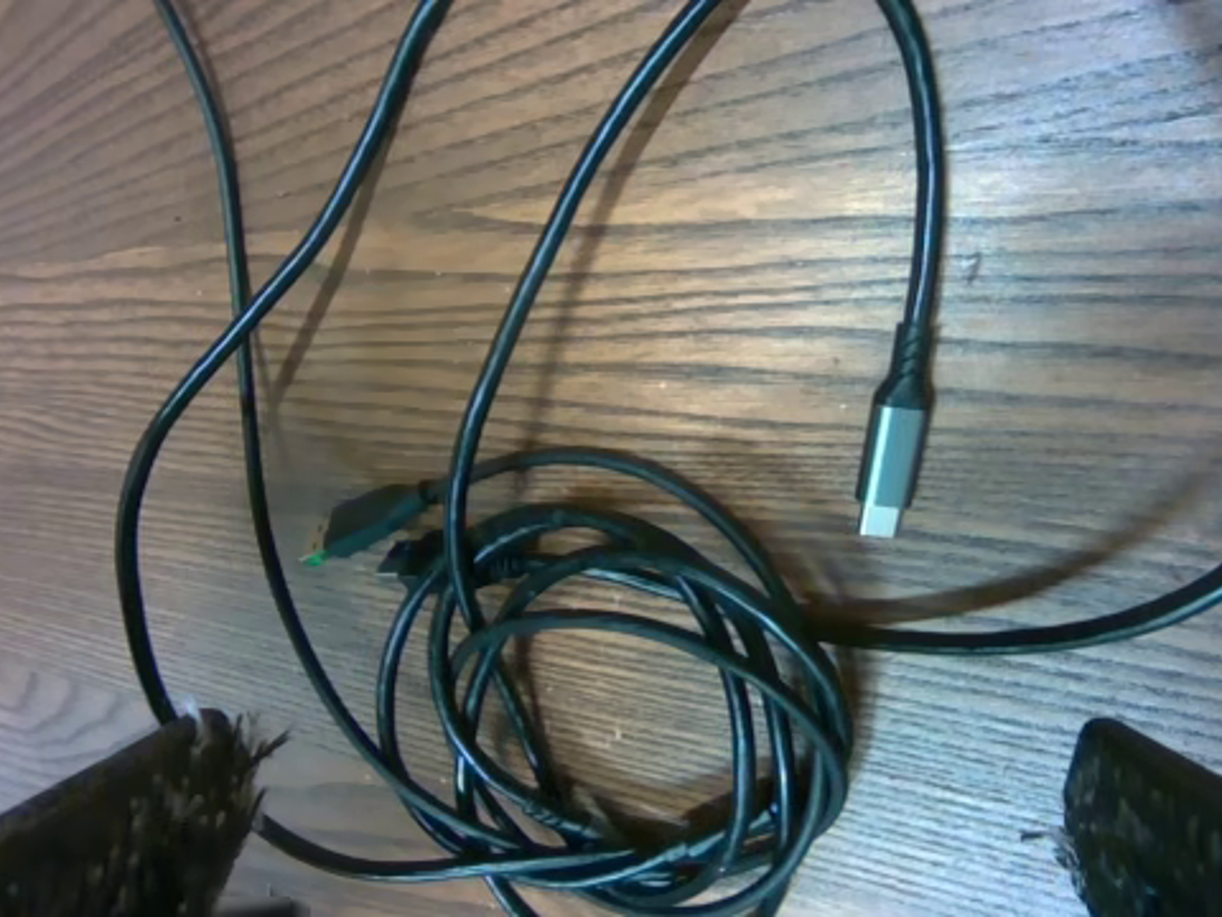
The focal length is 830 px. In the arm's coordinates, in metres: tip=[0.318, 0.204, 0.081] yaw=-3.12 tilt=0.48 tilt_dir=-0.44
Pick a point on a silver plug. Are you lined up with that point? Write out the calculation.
Silver plug: at (887, 469)
Going straight down, the gripper lands at: (851, 535)
Gap right in the image: about 0.007 m
Gap up in the image: about 0.018 m
Image right, in the arm's axes = (cos(yaw), sin(yaw)) = (cos(-3.12), sin(-3.12)) = (-1.000, -0.022)
Image up, in the arm's axes = (-sin(yaw), cos(yaw)) = (0.022, -1.000)
Move = gap right * image right + gap up * image up = 0.007 * (-1.000, -0.022) + 0.018 * (0.022, -1.000) = (-0.007, -0.018) m
Target = tip + move = (0.318, 0.204) + (-0.007, -0.018) = (0.311, 0.186) m
Distance to move = sqrt((-0.007)^2 + (-0.018)^2) = 0.019 m
Lined up (within 0.02 m)? 0.019 < 0.02, so yes
